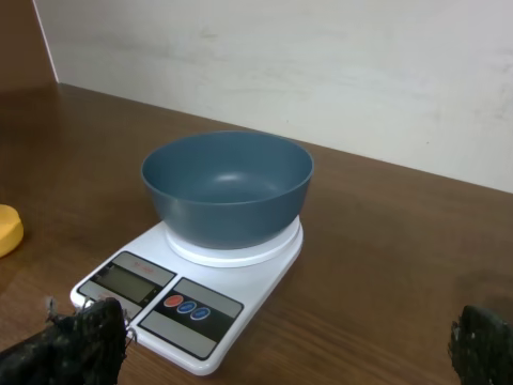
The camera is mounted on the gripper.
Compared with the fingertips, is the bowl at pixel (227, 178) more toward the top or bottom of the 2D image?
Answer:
The bowl at pixel (227, 178) is nearer the top of the 2D image than the fingertips.
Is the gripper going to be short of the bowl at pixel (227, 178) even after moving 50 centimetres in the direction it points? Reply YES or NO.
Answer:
NO
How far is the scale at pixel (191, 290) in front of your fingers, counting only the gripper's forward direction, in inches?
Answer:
6.6 inches from the fingertips.
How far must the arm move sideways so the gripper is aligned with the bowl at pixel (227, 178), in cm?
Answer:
Around 8.4 centimetres to the left.
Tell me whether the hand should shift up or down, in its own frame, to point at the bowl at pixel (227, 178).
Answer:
In the end effector's frame, the vertical direction toward the bowl at pixel (227, 178) is down.
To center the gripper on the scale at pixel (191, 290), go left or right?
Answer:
Looks like left.
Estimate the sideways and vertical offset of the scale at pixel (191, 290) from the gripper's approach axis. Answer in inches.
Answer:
It's 3.6 inches to the left and 5.3 inches down in the gripper's frame.
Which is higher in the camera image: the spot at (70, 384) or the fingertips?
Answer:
In the camera image, the fingertips appear higher than the spot at (70, 384).
